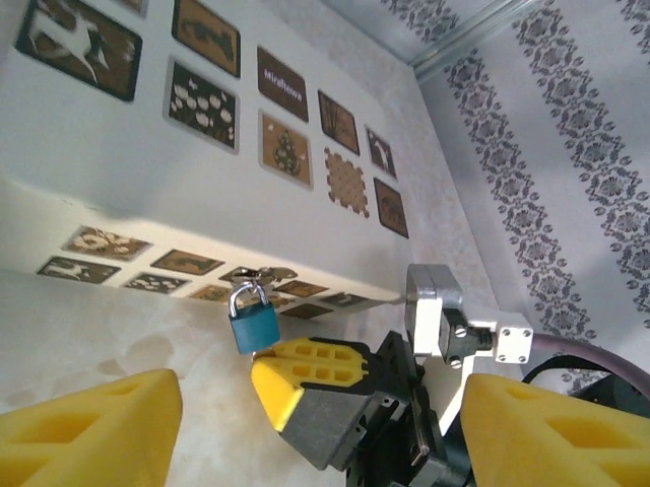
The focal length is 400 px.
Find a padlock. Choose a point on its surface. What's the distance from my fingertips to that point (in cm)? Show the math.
Where the fingertips would meet: pixel (321, 392), depth ≈ 9.4 cm
Padlock: pixel (254, 324), depth ≈ 21.1 cm
Forward = object depth - fingertip depth = 21.1 - 9.4 = 11.7 cm
Right of the fingertips ≈ -3.4 cm
Down from the fingertips ≈ 0.7 cm
Total distance = sqrt(forward^2 + right^2 + down^2) = sqrt(11.7^2 + (-3.4)^2 + 0.7^2) = 12.2 cm
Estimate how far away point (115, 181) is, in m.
0.14
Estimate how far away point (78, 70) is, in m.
0.14
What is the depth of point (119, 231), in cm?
14.8
